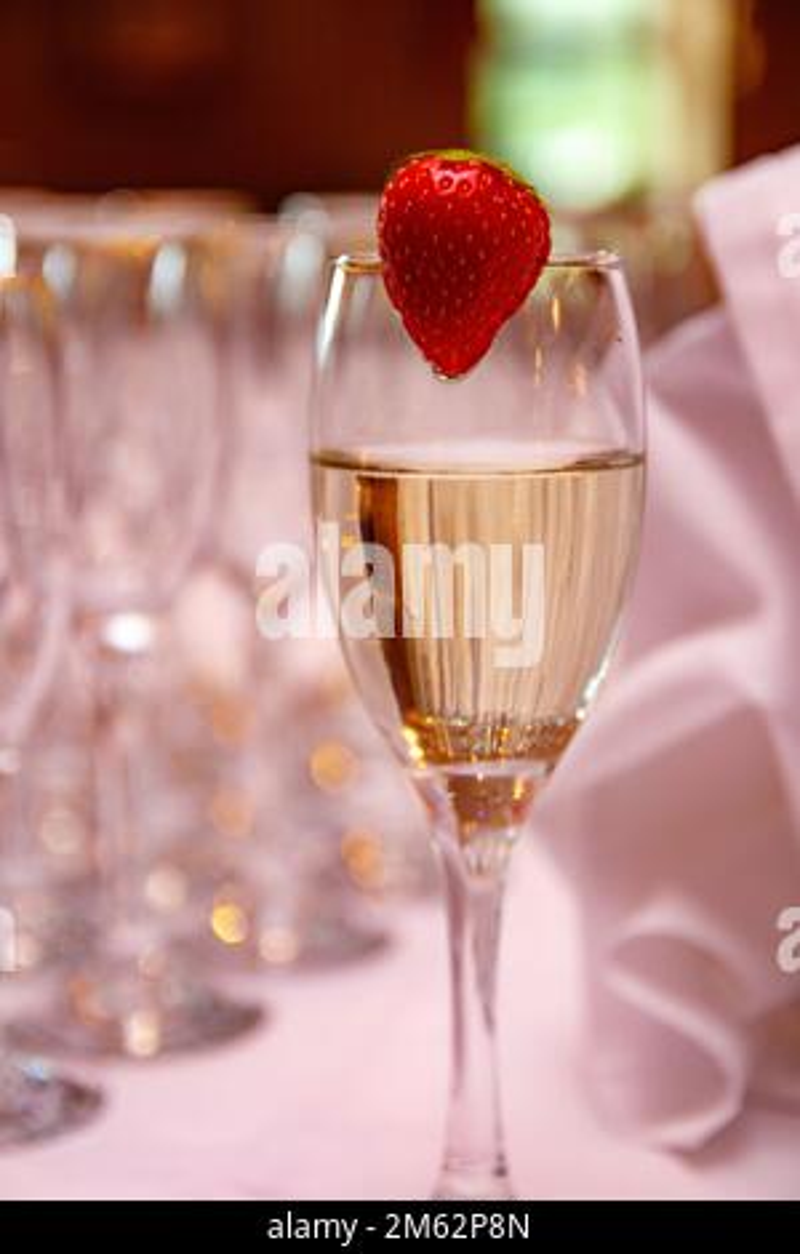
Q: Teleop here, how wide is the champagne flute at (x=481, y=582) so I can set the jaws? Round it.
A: 5 centimetres
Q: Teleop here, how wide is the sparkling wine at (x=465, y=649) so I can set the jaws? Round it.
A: 7 centimetres
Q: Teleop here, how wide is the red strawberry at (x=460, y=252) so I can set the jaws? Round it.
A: 3 centimetres
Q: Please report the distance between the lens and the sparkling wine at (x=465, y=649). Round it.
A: 58 centimetres
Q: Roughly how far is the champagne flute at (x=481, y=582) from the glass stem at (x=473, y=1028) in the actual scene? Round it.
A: 9 centimetres
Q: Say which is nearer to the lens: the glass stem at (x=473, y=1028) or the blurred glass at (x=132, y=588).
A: the glass stem
